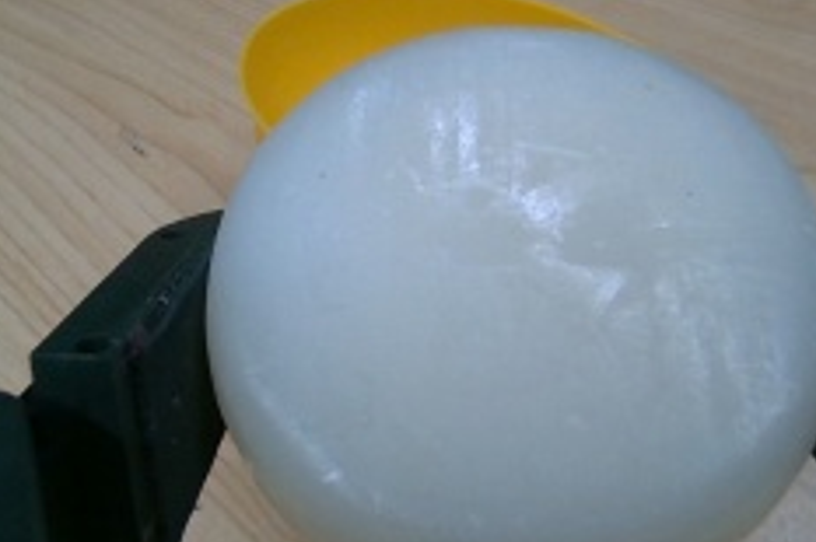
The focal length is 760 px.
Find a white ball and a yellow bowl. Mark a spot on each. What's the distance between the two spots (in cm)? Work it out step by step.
White ball: pixel (523, 316), depth ≈ 7.0 cm
Yellow bowl: pixel (358, 19), depth ≈ 20.9 cm
Gap in the image plane ≈ 7.3 cm
Depth gap = 20.9 - 7.0 = 13.9 cm
Straight-line distance = sqrt(gap in the image plane^2 + depth gap^2) = sqrt(7.3^2 + 13.9^2) = 15.7 cm
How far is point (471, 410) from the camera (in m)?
0.07
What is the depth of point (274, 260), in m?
0.07
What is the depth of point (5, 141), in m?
0.26
